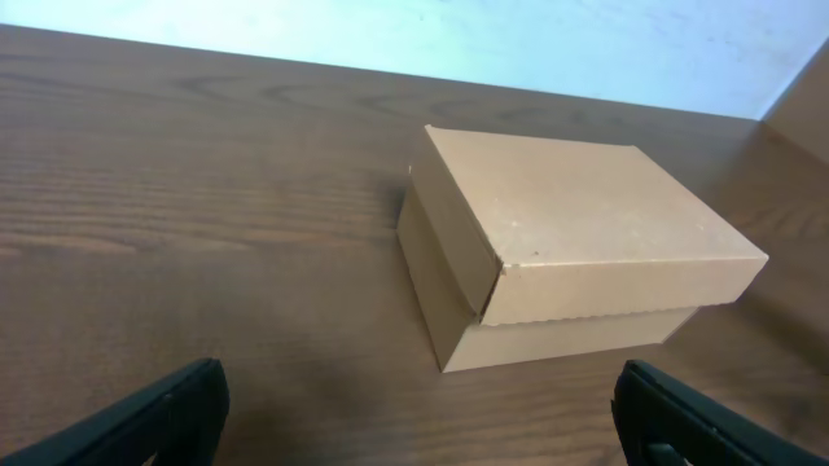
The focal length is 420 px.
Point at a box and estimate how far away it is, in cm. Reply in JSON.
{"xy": [571, 254], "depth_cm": 21.6}
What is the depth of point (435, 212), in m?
0.272
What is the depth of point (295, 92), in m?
0.499
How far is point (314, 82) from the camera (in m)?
0.531
